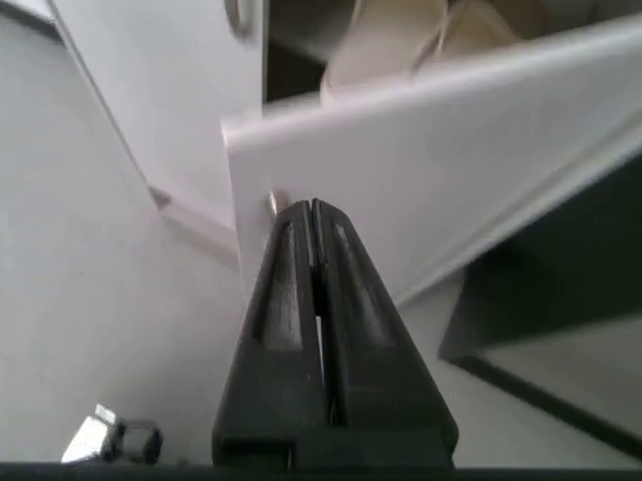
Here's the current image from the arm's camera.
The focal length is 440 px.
distance from camera to the point at x=484, y=457? [cm] 93.3 centimetres
I'd like to know the distance between the point at x=165, y=233 and the point at x=84, y=152. [cm] 31.7 centimetres
How much distance lies between the point at x=484, y=457 and the point at x=52, y=329, point to point? [cm] 97.3 centimetres
Depth estimate for the point at x=52, y=329, please. [cm] 93.1 centimetres
What's the spatial distance between the point at x=146, y=368 and the point at x=54, y=313? [cm] 25.2 centimetres
